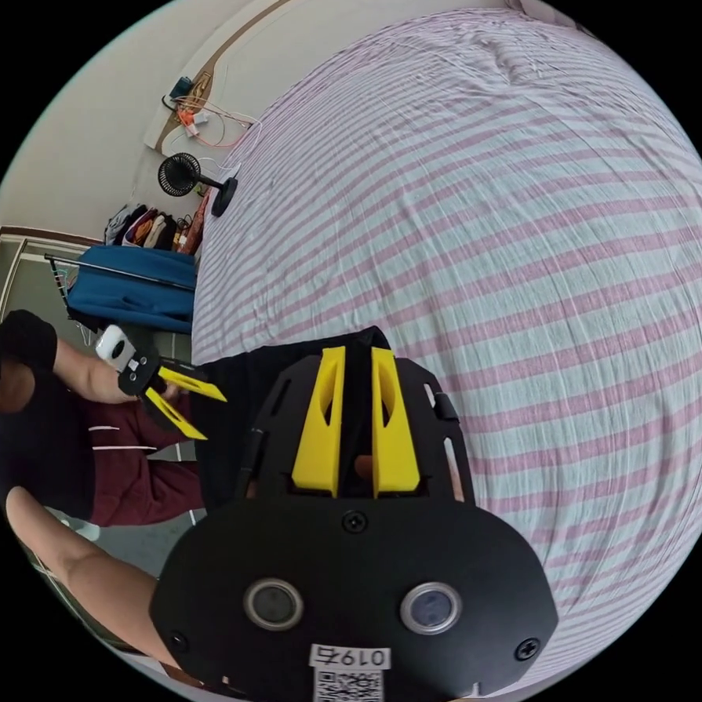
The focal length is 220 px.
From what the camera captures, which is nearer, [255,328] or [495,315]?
[495,315]

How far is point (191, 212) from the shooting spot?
48.99 inches

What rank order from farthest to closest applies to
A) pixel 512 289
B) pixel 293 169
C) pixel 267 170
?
1. pixel 267 170
2. pixel 293 169
3. pixel 512 289

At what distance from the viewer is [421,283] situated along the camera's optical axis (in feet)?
0.74

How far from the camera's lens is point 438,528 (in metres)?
0.04

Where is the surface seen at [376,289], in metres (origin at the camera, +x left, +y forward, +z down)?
(-0.031, 0.265, -0.076)

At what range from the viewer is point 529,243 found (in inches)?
5.99

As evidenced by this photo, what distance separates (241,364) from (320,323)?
9.42 inches

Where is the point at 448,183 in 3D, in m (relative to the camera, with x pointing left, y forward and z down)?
(-0.115, 0.203, -0.201)

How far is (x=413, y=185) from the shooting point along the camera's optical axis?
0.23 m

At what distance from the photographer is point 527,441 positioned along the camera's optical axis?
146 mm

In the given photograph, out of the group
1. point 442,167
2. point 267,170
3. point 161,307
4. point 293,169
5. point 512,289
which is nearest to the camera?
point 512,289

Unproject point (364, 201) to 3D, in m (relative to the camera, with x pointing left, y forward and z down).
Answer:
(-0.019, 0.283, -0.221)

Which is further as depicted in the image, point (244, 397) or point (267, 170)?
point (267, 170)

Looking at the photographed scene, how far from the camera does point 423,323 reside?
22.3 centimetres

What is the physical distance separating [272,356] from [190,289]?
1.15m

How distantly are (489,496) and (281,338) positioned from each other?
1.228ft

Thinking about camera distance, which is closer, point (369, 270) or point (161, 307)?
point (369, 270)

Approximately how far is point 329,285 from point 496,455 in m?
0.30

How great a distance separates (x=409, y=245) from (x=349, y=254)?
9.4 centimetres

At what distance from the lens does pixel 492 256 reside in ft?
0.58

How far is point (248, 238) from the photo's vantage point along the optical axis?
51.5 centimetres

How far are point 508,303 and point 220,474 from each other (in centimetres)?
72.7
